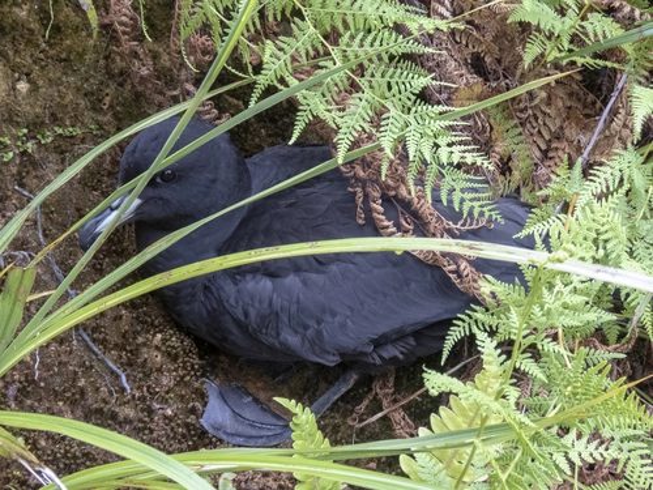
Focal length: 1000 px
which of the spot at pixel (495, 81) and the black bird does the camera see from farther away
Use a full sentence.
When the spot at pixel (495, 81) and the black bird are compared by camera distance, the farther is the spot at pixel (495, 81).
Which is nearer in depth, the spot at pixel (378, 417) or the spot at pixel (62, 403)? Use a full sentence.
In the comparison between the spot at pixel (378, 417) and the spot at pixel (62, 403), the closer to the camera is the spot at pixel (62, 403).
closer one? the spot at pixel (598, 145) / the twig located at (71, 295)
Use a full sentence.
Between the spot at pixel (598, 145) and the twig located at (71, 295), the one closer to the camera is the twig located at (71, 295).
